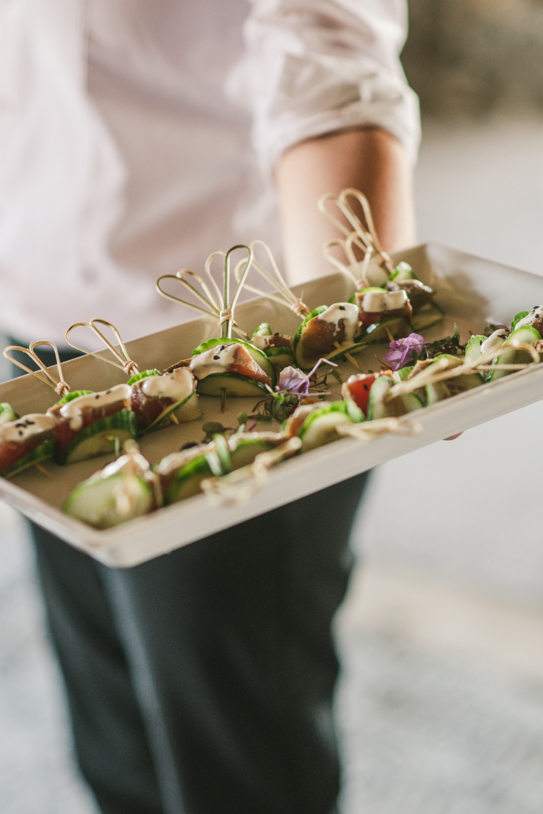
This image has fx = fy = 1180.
Prompt: how long the purple edible flower at (298, 378) is? Don't use digits.
Response: Four centimetres

Prompt: how long the cucumber slice at (105, 501) is? Don't use digits.
Response: Four centimetres

Prompt: Work out whether the purple edible flower at (298, 378) or the looped wooden skewer at (248, 476) is the more distant one.
Response: The purple edible flower

Prompt: In terms of depth, which comes first from the camera: the cucumber slice at (105, 501) or the appetizer skewer at (225, 350)?
Response: The cucumber slice

